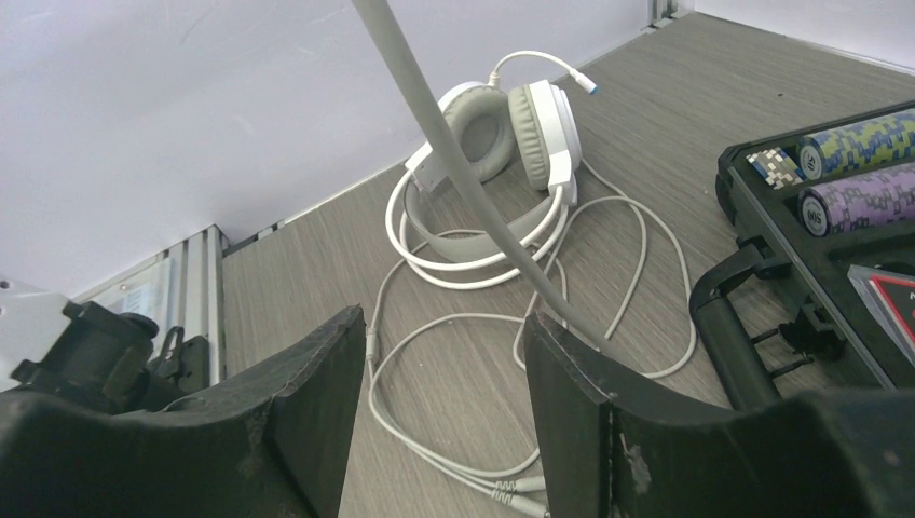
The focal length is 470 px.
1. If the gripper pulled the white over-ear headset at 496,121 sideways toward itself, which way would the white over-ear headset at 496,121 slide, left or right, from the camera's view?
left
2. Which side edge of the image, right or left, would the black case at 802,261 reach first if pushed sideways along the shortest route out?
right
